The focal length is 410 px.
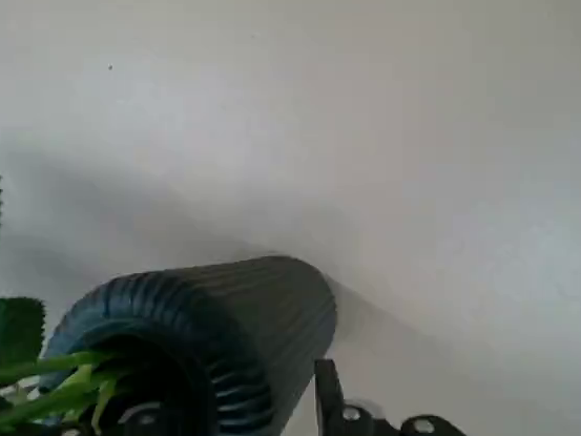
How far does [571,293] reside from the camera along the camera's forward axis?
0.27 meters

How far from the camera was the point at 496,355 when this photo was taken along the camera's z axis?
11.06 inches

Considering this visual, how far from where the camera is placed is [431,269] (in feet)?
0.97

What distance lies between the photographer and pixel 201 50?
1.145 ft

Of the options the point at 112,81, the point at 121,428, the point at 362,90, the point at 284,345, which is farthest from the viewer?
the point at 112,81

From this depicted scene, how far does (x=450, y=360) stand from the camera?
288 mm

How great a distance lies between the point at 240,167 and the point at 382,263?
0.14 meters

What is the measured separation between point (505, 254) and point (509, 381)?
88 mm

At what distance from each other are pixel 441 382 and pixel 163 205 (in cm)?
26.3

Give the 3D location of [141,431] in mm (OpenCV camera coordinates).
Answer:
(-38, 54, 99)

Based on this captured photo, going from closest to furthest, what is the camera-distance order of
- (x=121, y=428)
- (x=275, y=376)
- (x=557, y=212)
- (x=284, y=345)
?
(x=121, y=428), (x=275, y=376), (x=284, y=345), (x=557, y=212)

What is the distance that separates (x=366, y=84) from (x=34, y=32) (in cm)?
32.7

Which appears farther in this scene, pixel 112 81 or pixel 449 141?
pixel 112 81

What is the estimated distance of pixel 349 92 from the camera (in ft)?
1.03

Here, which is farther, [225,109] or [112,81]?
[112,81]

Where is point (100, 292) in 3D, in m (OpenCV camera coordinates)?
(-0.068, 0.027, 0.144)

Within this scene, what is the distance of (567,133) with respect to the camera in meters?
0.28

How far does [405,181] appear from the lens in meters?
0.30

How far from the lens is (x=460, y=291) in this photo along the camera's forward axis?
28.9 centimetres

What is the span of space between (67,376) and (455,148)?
0.27 metres

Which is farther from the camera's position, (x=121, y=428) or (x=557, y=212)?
(x=557, y=212)

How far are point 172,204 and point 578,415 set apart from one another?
33.7 cm

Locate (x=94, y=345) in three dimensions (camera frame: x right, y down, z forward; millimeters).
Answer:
(-68, 44, 137)
